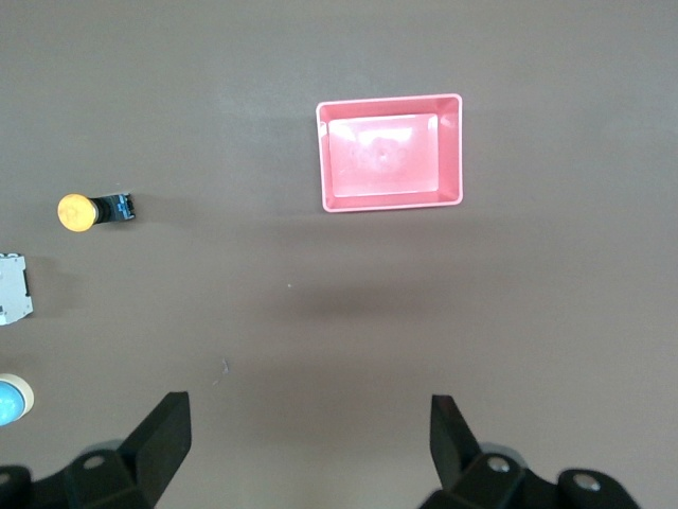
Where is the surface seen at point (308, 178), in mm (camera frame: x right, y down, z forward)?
(-39, -92, 487)

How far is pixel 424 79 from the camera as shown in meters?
0.465

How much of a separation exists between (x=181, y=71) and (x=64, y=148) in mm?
169

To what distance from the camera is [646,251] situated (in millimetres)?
506

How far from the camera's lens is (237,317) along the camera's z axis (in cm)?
52.2

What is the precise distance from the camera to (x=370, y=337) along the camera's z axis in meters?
0.529

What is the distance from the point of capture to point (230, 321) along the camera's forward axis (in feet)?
1.718

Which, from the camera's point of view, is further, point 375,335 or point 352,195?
point 375,335

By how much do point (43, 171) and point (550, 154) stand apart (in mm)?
602

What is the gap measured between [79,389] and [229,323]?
8.91 inches

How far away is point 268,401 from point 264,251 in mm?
204

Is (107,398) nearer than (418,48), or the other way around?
(418,48)

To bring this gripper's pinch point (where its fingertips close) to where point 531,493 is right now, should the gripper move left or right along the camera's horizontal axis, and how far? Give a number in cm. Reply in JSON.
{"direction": "right", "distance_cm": 5.7}

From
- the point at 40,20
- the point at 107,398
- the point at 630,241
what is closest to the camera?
the point at 40,20

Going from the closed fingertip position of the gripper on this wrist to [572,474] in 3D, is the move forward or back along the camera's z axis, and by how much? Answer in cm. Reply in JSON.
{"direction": "back", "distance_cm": 6.4}

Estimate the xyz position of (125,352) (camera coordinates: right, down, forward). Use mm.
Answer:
(-282, 126, 532)

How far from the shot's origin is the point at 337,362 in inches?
21.08

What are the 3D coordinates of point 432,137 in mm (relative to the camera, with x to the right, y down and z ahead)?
(106, -138, 475)

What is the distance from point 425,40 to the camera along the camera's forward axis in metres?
0.456

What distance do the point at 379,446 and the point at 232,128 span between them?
456 mm

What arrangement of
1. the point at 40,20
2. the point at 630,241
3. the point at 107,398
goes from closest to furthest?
the point at 40,20, the point at 630,241, the point at 107,398

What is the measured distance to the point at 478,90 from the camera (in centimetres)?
46.7

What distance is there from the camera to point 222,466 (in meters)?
0.567

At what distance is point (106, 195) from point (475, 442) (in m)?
0.508

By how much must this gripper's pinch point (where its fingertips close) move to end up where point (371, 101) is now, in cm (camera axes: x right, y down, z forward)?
(4.0, -21.2, 23.9)

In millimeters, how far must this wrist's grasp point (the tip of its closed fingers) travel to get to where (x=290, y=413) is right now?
419
